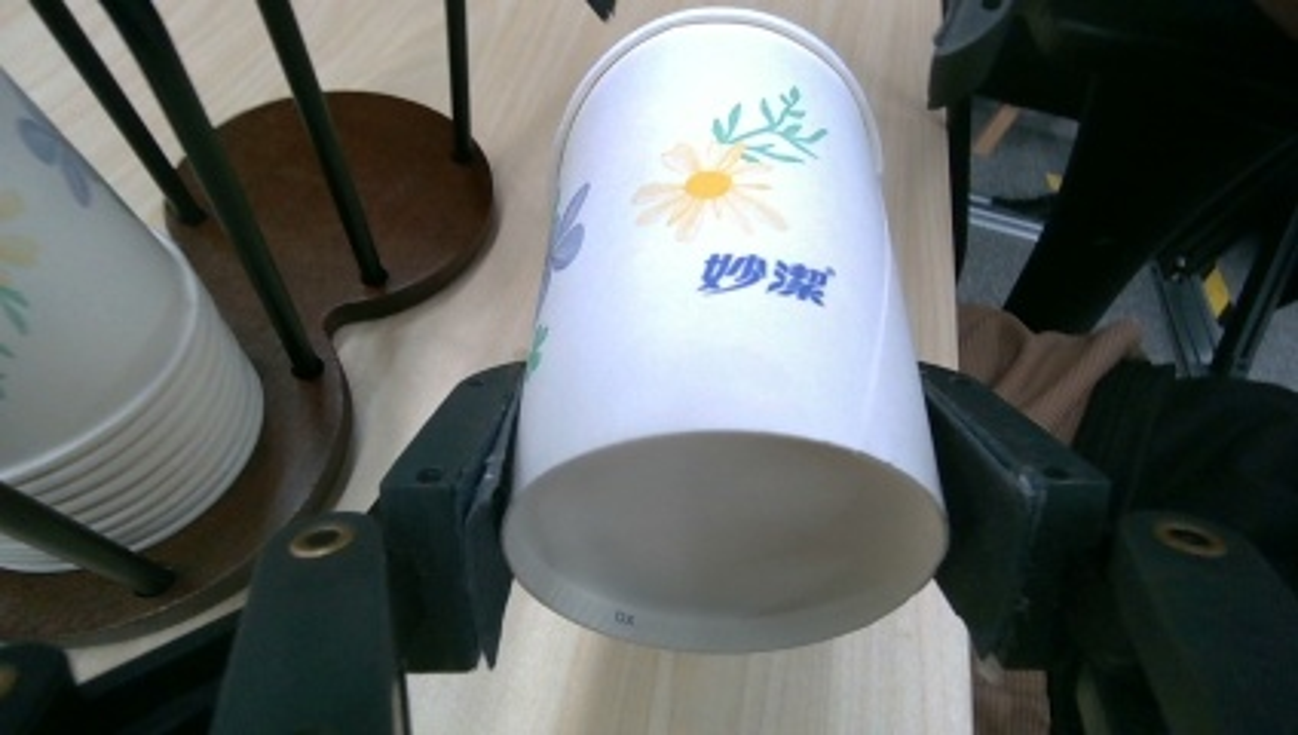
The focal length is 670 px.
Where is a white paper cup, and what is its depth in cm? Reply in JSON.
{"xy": [727, 516], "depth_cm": 6.8}
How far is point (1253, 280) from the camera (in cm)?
110.1
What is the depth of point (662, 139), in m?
0.083
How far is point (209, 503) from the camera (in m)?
0.164
